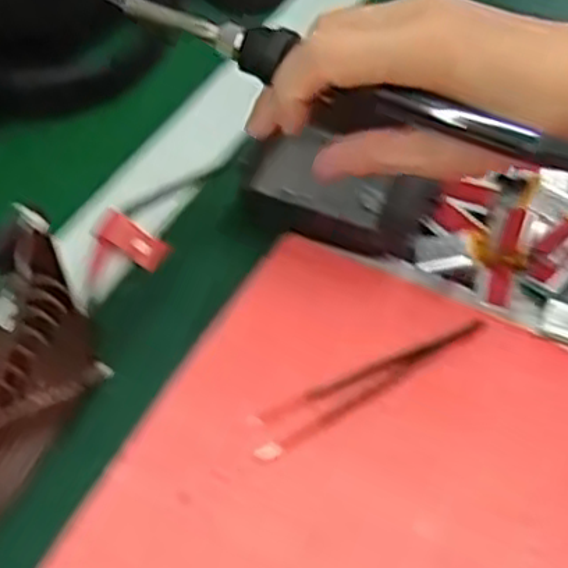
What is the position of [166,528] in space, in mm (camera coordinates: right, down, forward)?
(-46, 95, 342)

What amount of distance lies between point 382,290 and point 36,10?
273 mm

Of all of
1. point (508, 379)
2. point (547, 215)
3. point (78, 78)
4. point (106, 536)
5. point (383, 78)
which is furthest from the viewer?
point (78, 78)

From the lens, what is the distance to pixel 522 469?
0.359 meters

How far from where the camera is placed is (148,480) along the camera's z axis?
13.88 inches

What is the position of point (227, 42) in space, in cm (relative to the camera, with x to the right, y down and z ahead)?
(-2.2, -9.5, 33.2)

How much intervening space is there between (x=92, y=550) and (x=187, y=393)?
7.2cm

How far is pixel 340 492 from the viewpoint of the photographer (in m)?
0.350

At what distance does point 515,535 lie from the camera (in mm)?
343

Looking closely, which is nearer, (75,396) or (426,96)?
(426,96)

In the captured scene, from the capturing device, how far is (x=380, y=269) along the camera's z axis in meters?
0.422

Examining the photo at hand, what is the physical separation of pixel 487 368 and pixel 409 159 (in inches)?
4.15

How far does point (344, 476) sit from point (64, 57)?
0.303m

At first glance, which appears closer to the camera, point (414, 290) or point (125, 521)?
point (125, 521)

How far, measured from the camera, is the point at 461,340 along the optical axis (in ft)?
1.257

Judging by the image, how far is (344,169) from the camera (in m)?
0.349

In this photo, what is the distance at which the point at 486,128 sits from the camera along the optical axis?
30.8cm

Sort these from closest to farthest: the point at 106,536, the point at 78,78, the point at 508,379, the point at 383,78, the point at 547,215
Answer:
the point at 383,78 < the point at 106,536 < the point at 508,379 < the point at 547,215 < the point at 78,78

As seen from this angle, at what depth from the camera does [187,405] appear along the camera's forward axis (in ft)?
1.207

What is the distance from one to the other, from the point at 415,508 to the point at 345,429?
4.2 cm

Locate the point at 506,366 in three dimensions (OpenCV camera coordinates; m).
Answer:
(0.098, 0.036, 0.380)

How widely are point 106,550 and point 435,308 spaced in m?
0.176
